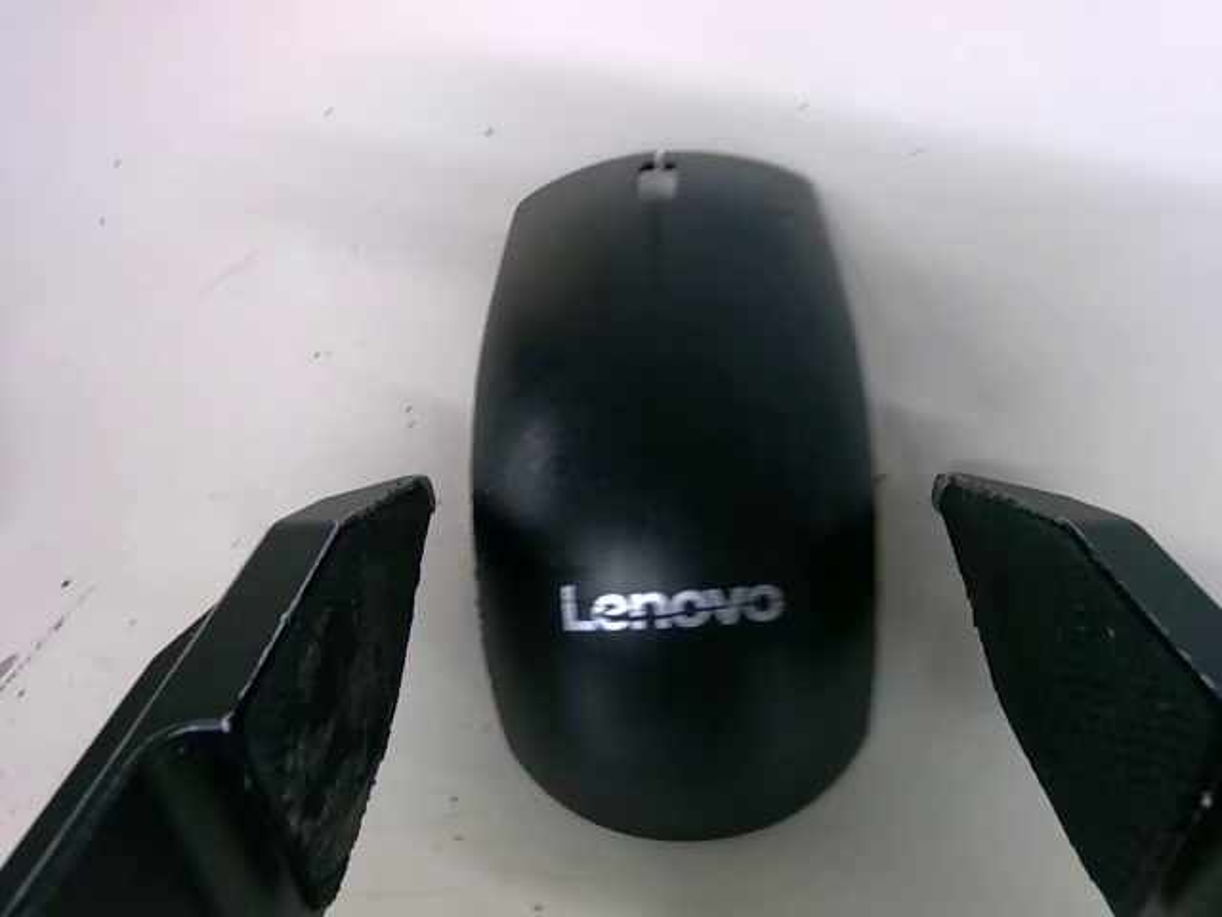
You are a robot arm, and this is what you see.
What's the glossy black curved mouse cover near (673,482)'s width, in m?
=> 0.054 m or so.
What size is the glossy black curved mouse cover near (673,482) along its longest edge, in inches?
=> 4.2 in end to end.
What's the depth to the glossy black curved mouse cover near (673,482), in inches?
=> I'd estimate 3.7 in.
